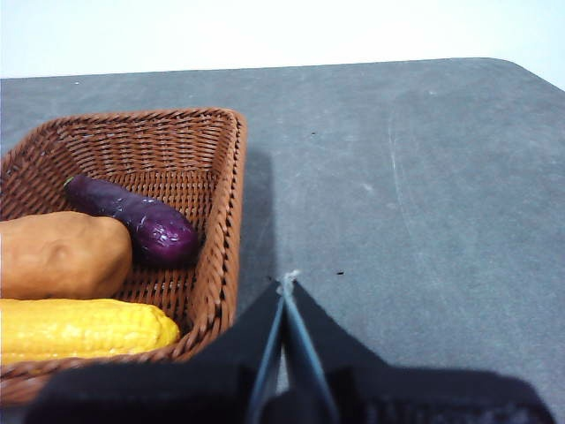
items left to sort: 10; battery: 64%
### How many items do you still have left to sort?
I have 10 items left to sort.

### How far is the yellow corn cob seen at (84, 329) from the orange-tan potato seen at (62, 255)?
4.9 centimetres

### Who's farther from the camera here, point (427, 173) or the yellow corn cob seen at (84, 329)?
point (427, 173)

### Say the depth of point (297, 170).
41.6 centimetres

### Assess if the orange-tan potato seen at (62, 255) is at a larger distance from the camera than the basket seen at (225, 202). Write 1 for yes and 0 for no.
0

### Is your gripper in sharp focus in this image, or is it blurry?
Mostly blurry

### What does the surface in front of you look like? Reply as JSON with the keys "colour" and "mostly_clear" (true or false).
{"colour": "dark grey", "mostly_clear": true}

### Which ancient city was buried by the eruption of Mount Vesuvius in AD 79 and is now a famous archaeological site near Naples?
The city was Pompeii.

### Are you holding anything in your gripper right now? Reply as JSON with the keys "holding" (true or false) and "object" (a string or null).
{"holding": false, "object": null}

